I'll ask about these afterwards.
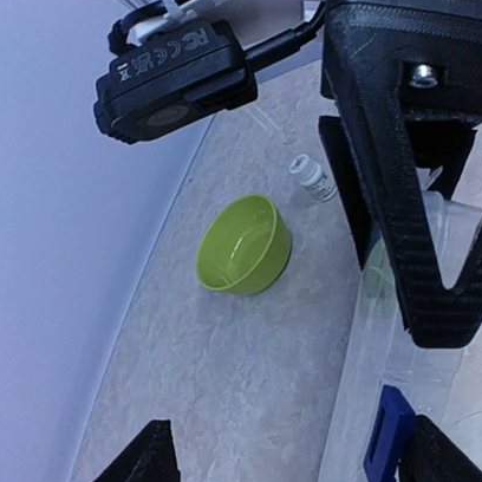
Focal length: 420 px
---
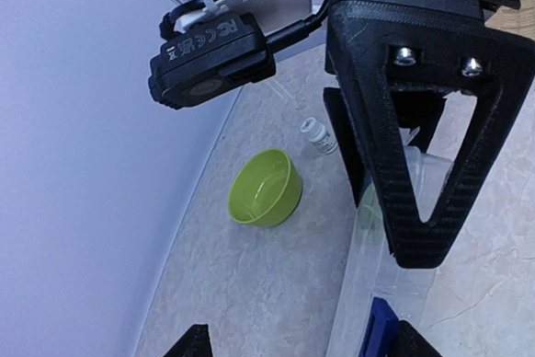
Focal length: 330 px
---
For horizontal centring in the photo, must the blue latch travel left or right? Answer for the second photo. Left
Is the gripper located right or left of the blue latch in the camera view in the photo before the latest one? Left
